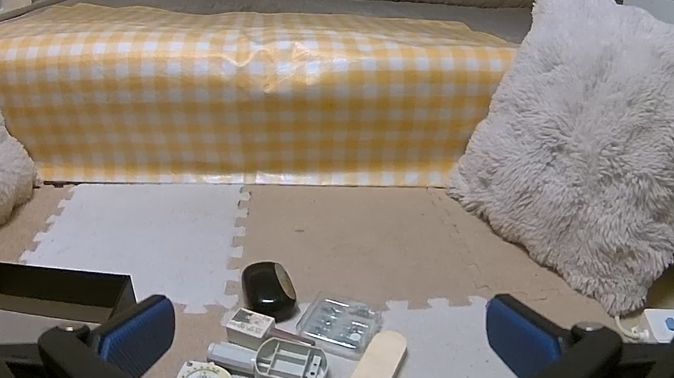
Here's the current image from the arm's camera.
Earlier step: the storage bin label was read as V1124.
Determine whether the black oval case at (267, 290) is wider than 3 inches. Reply YES or NO. NO
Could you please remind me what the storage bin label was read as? It was V1124.
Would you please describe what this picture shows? A gripper's two jaws reach over a floor of beige and white interlocking mats with a group of small items on it, in front of a checked cover and fluffy cushions.
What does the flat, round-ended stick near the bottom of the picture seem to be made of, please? It seems to be wood.
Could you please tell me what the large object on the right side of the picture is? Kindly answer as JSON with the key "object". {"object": "fluffy white cushion"}
What's the distance to the empty black box at (19, 313) from the camera position? [inches] 17.2
